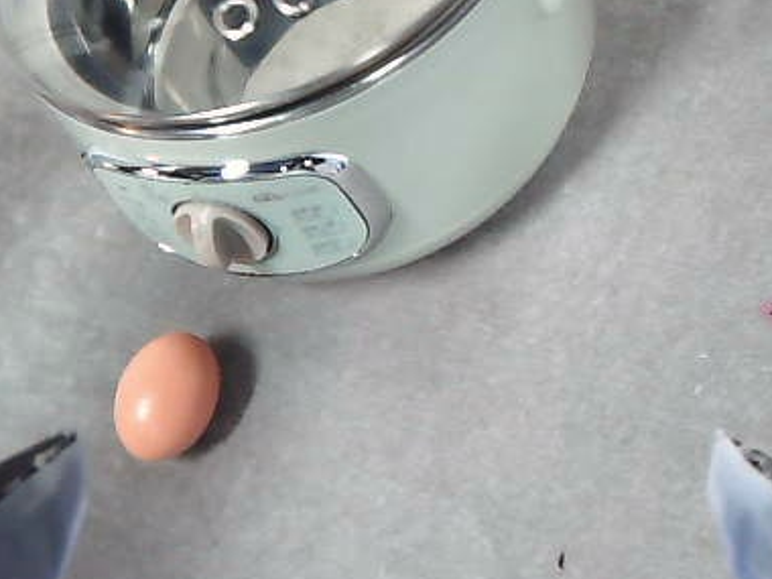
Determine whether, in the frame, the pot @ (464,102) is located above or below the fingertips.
Above
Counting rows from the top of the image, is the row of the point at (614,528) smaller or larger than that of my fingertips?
Larger
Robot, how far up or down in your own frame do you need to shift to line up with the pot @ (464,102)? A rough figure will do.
Up: 0.01 meters
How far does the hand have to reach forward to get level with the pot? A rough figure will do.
0.22 meters
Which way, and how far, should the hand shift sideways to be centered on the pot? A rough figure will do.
Right: 0.02 meters
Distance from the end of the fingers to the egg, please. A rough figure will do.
0.28 meters
